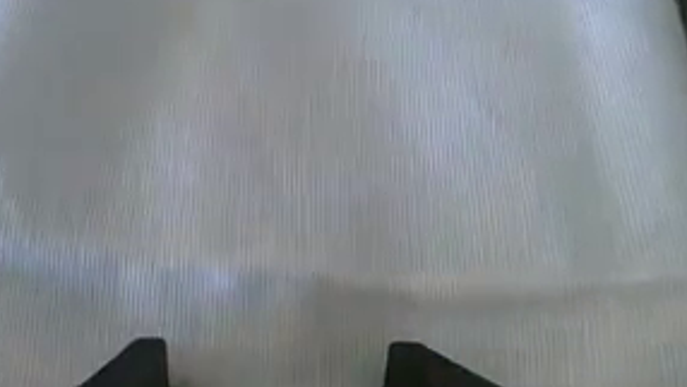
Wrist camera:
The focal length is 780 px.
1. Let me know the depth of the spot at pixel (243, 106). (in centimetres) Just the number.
13.9
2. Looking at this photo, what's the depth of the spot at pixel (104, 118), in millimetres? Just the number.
133
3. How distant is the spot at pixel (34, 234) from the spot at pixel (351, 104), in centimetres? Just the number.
6.0
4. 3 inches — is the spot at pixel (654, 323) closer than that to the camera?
no
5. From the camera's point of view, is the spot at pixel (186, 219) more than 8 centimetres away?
yes
